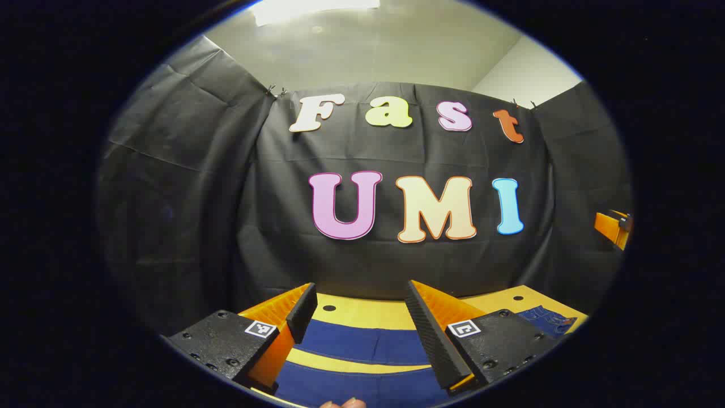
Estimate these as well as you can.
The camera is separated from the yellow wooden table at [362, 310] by 590 mm.
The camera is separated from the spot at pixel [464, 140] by 716 mm.
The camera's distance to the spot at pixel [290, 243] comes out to 726 mm.
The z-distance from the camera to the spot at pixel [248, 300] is 696 mm.
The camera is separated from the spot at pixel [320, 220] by 706 mm.
